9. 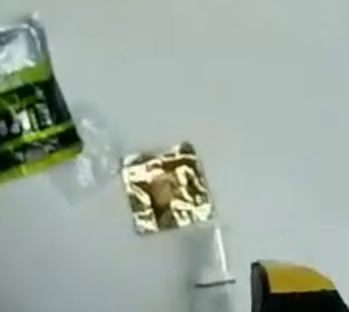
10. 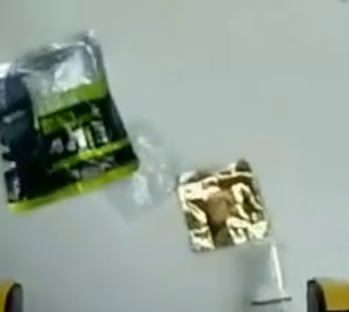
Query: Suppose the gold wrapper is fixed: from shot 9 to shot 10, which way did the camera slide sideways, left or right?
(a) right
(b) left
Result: b
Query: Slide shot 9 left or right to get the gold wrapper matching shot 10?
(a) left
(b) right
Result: b
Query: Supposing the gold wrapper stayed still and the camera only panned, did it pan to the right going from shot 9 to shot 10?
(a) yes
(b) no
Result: b
